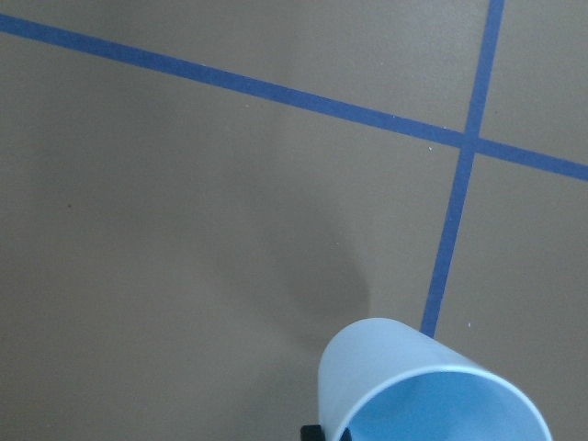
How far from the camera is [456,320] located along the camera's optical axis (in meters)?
0.270

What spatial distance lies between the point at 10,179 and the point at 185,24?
0.135 metres

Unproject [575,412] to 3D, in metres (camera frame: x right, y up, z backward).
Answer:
(0.185, -0.125, -0.278)

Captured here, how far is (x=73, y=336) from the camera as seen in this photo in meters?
0.248

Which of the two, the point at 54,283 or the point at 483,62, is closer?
the point at 54,283

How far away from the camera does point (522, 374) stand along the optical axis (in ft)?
0.900

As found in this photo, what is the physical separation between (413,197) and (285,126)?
0.300 ft

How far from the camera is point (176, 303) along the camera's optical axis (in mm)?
253

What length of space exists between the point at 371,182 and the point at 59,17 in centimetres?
20.7

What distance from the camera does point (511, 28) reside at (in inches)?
10.72

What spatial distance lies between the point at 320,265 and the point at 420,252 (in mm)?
64

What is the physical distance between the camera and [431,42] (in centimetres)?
26.7

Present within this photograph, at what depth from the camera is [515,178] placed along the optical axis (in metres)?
0.273

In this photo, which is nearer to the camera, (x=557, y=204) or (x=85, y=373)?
(x=85, y=373)

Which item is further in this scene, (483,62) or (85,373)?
(483,62)

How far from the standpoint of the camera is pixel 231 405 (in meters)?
0.257

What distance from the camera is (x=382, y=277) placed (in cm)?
26.5

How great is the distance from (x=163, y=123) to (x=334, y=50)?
0.113 meters

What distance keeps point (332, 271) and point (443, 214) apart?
7.9 cm

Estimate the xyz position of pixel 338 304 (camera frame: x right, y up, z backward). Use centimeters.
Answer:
(2.7, -5.1, -26.2)

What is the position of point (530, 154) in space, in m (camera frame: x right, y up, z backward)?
(0.152, 0.043, -0.274)
